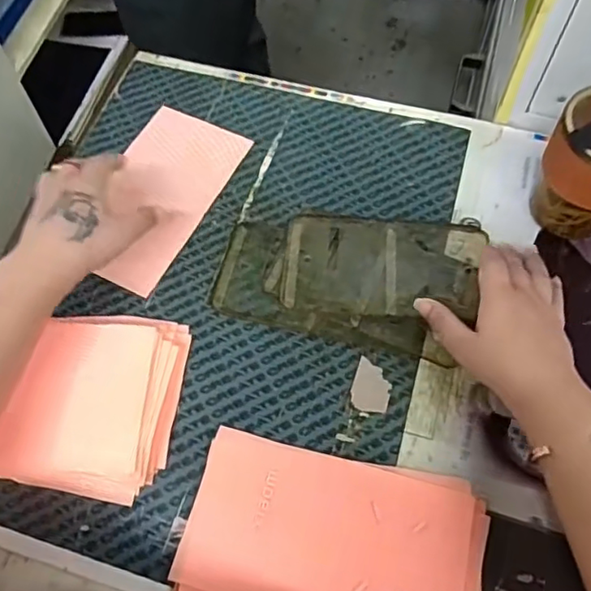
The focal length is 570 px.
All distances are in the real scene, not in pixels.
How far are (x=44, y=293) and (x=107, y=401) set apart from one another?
0.093 m

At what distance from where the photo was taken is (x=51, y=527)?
409 millimetres

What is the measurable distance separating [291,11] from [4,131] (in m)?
1.259

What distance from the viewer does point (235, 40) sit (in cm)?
93.1

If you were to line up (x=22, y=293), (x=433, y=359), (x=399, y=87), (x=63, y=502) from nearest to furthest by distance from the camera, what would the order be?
(x=22, y=293)
(x=63, y=502)
(x=433, y=359)
(x=399, y=87)

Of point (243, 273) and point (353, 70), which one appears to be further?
point (353, 70)

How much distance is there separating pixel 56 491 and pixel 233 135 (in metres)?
0.364

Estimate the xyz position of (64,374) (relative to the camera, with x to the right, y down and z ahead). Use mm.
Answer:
(-169, 58, 417)

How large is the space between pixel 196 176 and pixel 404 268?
0.709ft

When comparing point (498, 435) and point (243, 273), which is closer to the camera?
point (498, 435)

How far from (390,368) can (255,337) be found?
4.45 inches

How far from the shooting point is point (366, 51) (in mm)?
1855

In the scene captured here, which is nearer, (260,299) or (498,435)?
(498,435)

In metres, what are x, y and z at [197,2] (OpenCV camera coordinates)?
(-0.147, -0.439, 0.854)

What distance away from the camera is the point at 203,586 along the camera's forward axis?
0.385m

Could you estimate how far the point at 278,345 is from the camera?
47.0 centimetres

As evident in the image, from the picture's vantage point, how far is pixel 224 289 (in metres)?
0.492

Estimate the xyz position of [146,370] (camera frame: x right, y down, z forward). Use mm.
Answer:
(-113, 57, 430)

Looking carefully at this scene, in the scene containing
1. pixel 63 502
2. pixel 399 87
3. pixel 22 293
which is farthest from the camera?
pixel 399 87

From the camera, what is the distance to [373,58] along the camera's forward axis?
6.016 ft

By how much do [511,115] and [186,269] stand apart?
35.0 cm

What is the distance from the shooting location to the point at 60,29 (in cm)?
146.9

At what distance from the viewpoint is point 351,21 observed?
191.7 centimetres
